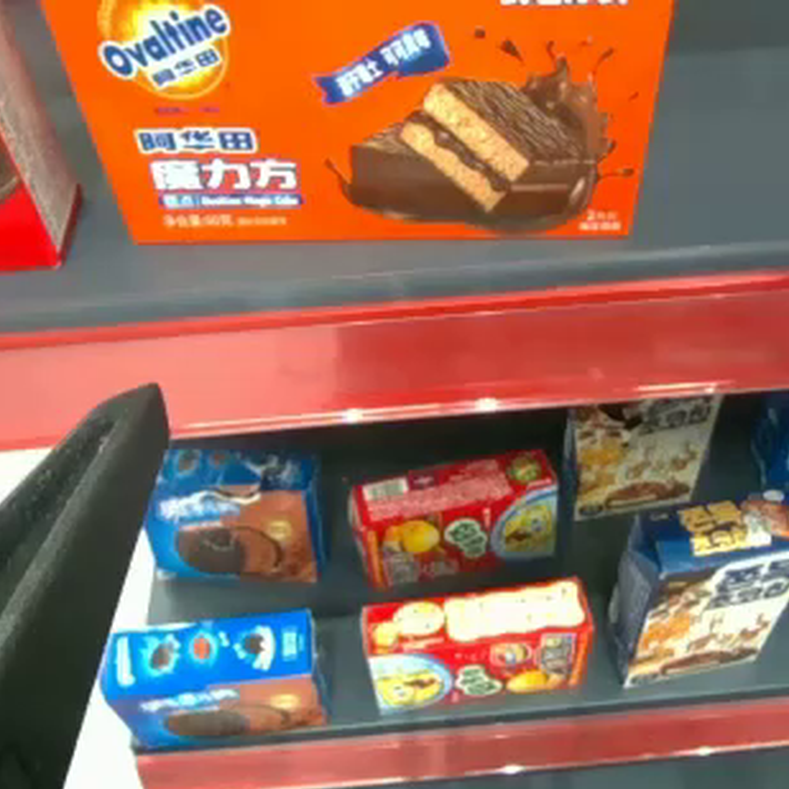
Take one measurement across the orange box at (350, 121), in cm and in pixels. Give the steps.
Real size ≈ 16.8 cm
Edge pixels: (88, 121), (649, 121)
Apparent size = 649 - 88 = 561 px
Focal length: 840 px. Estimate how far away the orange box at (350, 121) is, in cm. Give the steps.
Distance = focal length × real size / apparent size = 840 × 16.8 / 561 = 25.2 cm
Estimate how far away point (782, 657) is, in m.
0.598
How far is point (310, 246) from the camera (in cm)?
28.6
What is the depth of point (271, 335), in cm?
27.2
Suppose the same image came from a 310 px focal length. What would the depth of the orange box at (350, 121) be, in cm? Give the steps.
Distance = focal length × real size / apparent size = 310 × 16.8 / 561 = 9.3 cm
